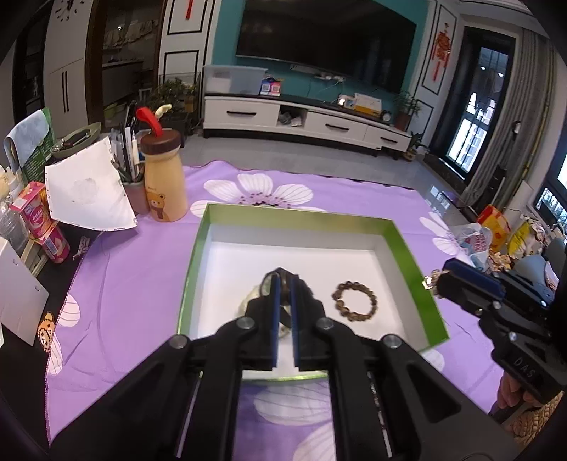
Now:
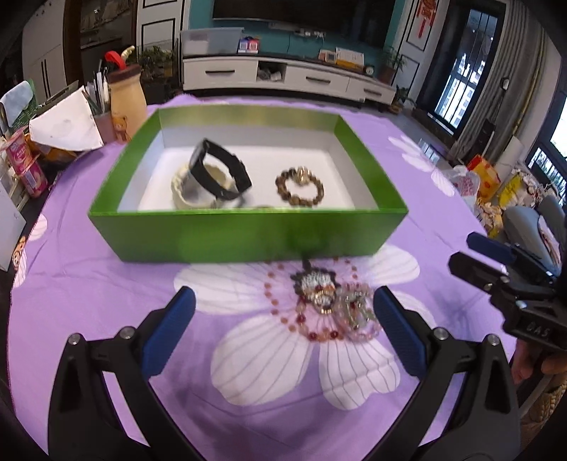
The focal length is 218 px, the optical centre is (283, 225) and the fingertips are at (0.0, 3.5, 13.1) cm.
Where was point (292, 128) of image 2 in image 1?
[342, 231]
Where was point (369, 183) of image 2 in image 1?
[417, 302]
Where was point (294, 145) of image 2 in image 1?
[344, 247]
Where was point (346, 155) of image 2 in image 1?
[395, 264]
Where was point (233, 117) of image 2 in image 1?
[286, 221]
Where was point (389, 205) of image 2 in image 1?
[434, 331]
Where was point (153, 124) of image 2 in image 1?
[206, 224]
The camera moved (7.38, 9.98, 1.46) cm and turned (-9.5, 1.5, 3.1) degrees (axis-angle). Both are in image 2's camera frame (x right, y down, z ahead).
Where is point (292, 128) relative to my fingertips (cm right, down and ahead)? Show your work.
In image 1: (342, 231)
Lens distortion: too large to triangulate
Depth by eye ≈ 30.6 cm
Right of the camera ≈ 1.4 cm
Down from the camera ≈ -14.6 cm
From the fingertips = (right, down, depth) - fingertips = (1.4, -14.6, 30.6) - (0.0, 3.5, 13.1) = (1.4, -18.1, 17.5) cm
If I closed now, would that point be between the fingertips? no
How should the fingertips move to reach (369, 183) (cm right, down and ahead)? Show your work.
In image 1: (417, 302)
Lens distortion: too large to triangulate
Depth by eye ≈ 23.4 cm
Right of the camera ≈ 10.0 cm
Down from the camera ≈ -4.8 cm
From the fingertips = (right, down, depth) - fingertips = (10.0, -4.8, 23.4) - (0.0, 3.5, 13.1) = (10.0, -8.3, 10.3) cm
If I closed now, would that point be between the fingertips? no
